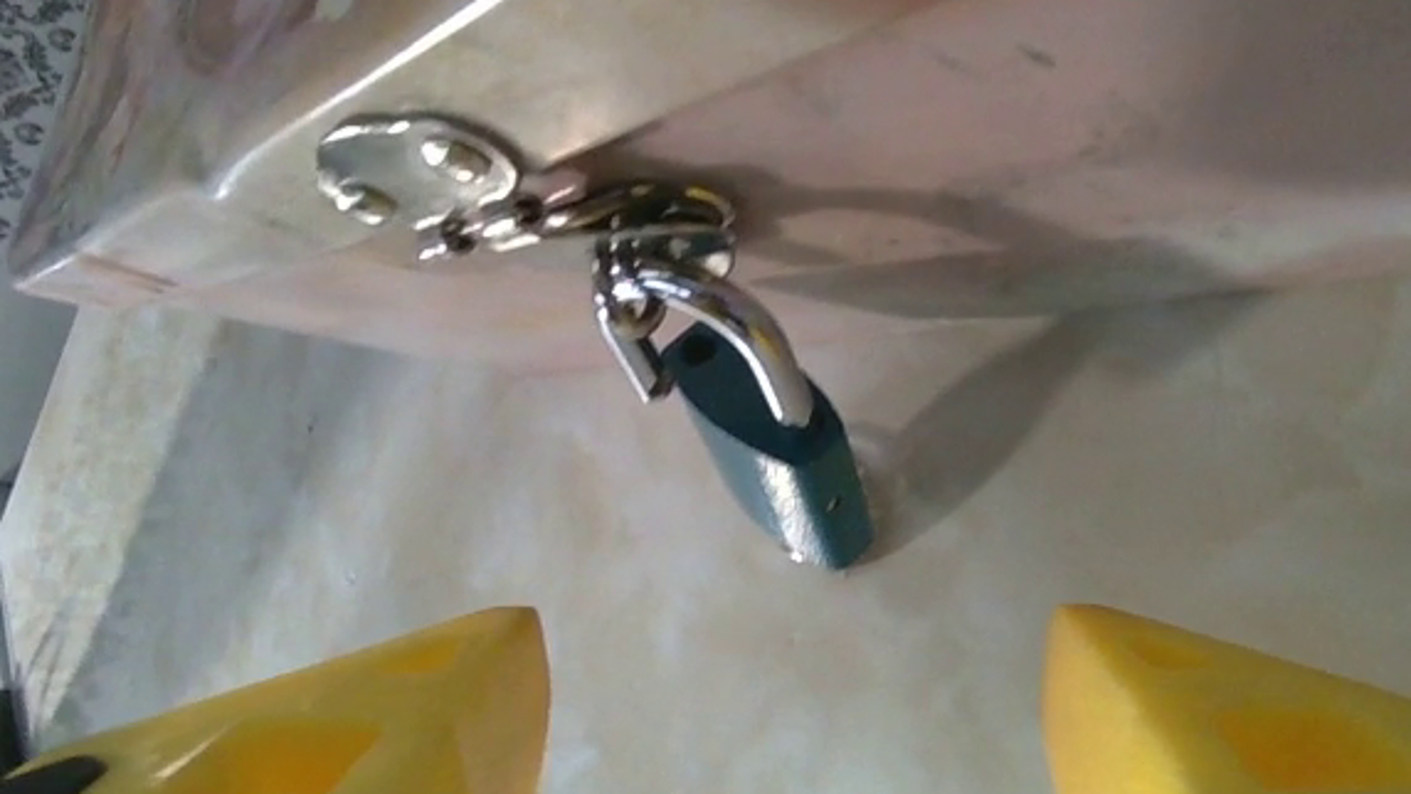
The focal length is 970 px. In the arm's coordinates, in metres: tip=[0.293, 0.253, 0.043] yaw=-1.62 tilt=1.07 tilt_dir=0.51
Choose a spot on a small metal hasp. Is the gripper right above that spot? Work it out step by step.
Small metal hasp: at (415, 163)
Where the gripper would land: (982, 660)
Error right in the image ≈ 0.003 m
Error up in the image ≈ 0.034 m
Image right, in the arm's axes = (cos(yaw), sin(yaw)) = (cos(-1.62), sin(-1.62)) = (-0.049, -0.999)
Image up, in the arm's axes = (-sin(yaw), cos(yaw)) = (0.999, -0.049)
Move = error right · image right + error up · image up = 0.003 · (-0.049, -0.999) + 0.034 · (0.999, -0.049) = (0.034, -0.005) m
New position = tip + move = (0.293, 0.253) + (0.034, -0.005) = (0.327, 0.248) m
Length of the move = √(0.034² + (-0.005)²) = 0.034 m
Lined up (within 0.02 m)? 0.034 ≥ 0.02, so no
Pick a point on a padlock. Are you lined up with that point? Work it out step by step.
Padlock: at (770, 457)
Where the gripper would land: (982, 660)
Error right in the image ≈ -0.001 m
Error up in the image ≈ 0.019 m
Image right, in the arm's axes = (cos(yaw), sin(yaw)) = (cos(-1.62), sin(-1.62)) = (-0.049, -0.999)
Image up, in the arm's axes = (-sin(yaw), cos(yaw)) = (0.999, -0.049)
Move = error right · image right + error up · image up = -0.001 · (-0.049, -0.999) + 0.019 · (0.999, -0.049) = (0.019, 0.000) m
New position = tip + move = (0.293, 0.253) + (0.019, 0.000) = (0.312, 0.253) m
Length of the move = √(0.019² + 0.000²) = 0.019 m
Lined up (within 0.02 m)? 0.019 < 0.02, so yes
